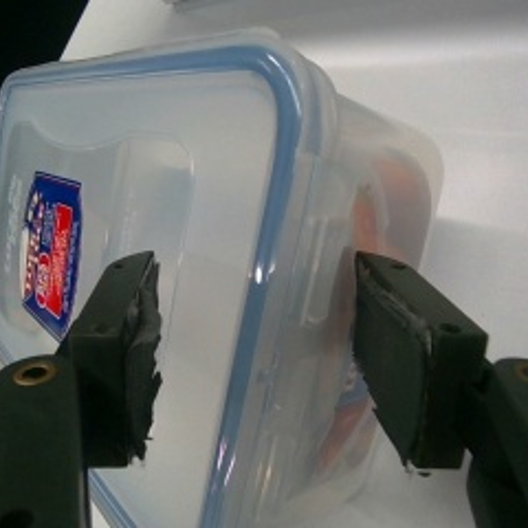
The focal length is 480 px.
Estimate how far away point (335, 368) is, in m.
0.102
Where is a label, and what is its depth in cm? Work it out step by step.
Location: (42, 238)
Edges: (45, 325), (55, 176)
Size in the image = sqrt((55 - 45)^2 + (325 - 176)^2) = 149 px
Real size ≈ 5.8 cm
Distance from the camera = focal length * real size / size in the image = 480 * 5.8 / 149 = 18.7 cm
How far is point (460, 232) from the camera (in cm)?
15.0
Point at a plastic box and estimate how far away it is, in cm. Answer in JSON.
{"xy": [188, 148], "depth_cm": 10.6}
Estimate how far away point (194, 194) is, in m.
0.103
